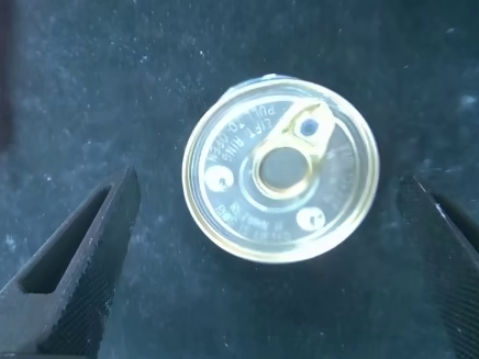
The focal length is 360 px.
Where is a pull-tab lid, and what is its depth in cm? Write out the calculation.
Pixel: (279, 166)
Edges: (212, 107), (349, 236)
Apparent size = √((349 − 212)² + (236 − 107)²) = 188 px
Real size ≈ 6.5 cm
Depth = focal length × real size ÷ apparent size = 360 × 6.5 ÷ 188 = 12.4 cm
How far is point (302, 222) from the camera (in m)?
0.126
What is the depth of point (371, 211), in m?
0.161
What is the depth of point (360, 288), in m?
0.179
